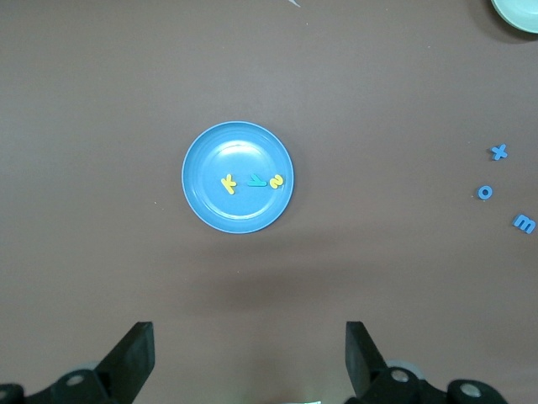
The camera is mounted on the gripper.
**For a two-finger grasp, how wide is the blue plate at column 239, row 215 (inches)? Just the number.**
7.8

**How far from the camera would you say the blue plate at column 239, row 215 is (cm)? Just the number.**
59.8

